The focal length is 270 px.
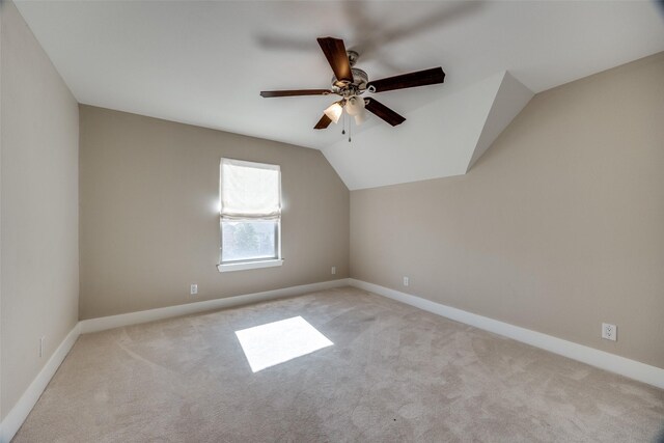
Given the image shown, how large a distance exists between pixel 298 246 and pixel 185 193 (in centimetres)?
180

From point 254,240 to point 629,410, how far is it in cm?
393

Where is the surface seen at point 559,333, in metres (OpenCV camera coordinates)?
(2.07, 1.02, 2.43)

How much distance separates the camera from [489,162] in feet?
9.59

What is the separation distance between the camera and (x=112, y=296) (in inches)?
118

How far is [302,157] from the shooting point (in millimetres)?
4371

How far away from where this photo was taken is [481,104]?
2492 millimetres

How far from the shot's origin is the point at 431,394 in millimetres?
1848

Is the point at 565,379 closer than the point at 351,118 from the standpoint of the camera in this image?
Yes

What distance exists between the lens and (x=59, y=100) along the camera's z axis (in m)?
2.31

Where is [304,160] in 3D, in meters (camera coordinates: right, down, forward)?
(-0.45, -1.01, 4.39)

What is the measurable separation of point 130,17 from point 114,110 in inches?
70.2

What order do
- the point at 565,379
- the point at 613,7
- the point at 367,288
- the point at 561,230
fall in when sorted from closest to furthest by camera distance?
the point at 613,7, the point at 565,379, the point at 561,230, the point at 367,288

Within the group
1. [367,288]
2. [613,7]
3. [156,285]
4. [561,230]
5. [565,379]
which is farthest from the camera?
[367,288]

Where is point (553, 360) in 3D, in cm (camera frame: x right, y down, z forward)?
(192, 120, 231)

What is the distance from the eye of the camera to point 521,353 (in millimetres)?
2424

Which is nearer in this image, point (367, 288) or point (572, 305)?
point (572, 305)

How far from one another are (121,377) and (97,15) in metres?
2.52

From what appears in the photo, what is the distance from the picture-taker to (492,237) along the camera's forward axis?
9.60 feet

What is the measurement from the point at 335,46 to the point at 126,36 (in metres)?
1.50

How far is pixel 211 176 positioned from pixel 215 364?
2337mm

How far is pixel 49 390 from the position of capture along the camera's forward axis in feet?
6.17
